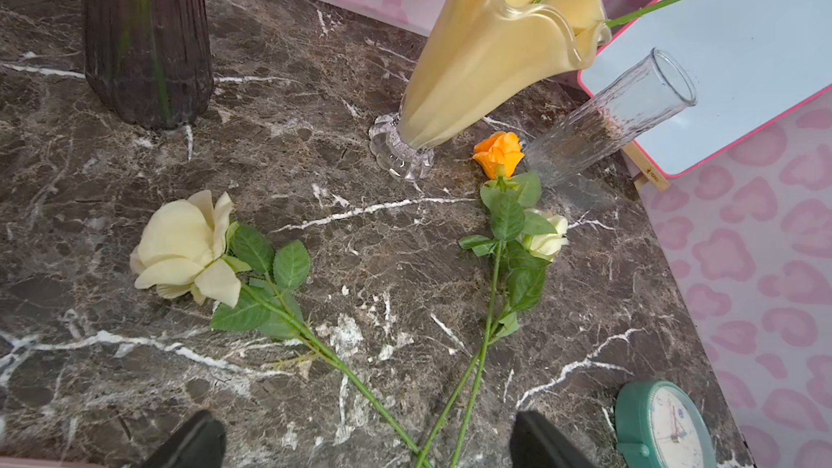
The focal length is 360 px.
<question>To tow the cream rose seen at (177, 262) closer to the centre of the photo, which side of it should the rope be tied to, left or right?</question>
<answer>Right.</answer>
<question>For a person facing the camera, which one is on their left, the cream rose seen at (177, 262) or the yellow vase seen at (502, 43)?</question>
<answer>The yellow vase.</answer>
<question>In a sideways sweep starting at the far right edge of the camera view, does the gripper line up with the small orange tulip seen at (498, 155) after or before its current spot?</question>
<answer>Before.</answer>
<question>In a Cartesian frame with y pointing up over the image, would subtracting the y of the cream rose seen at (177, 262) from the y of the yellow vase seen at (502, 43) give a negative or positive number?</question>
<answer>Positive.</answer>
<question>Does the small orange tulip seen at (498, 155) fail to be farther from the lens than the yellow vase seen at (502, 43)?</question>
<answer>No.</answer>
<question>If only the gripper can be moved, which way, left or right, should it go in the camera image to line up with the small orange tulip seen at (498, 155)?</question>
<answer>Right.</answer>
